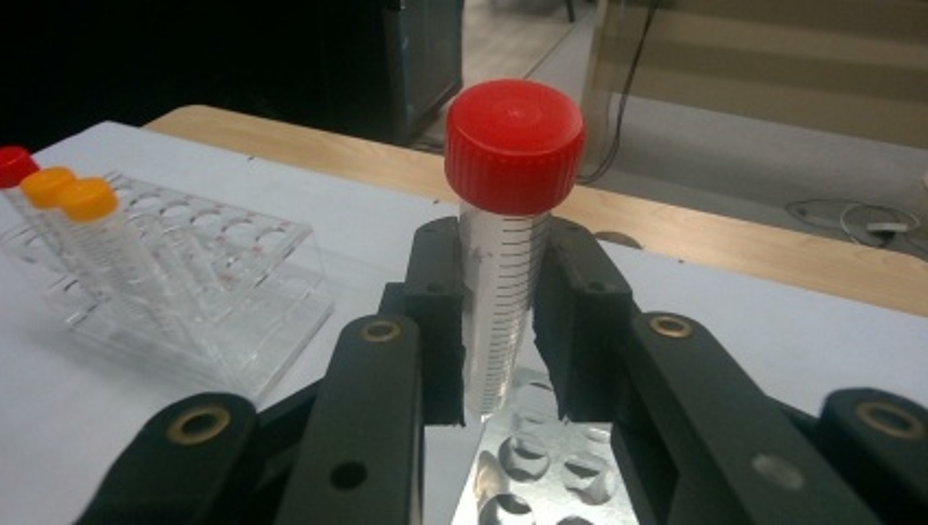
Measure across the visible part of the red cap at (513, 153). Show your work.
Actual size ≈ 1.8 cm
Edges: (510, 212), (518, 79)
Size in pixels = √((518 − 510)² + (212 − 79)²) = 133 px
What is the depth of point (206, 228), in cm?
27.3
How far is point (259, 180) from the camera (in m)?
0.438
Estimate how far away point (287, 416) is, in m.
0.065
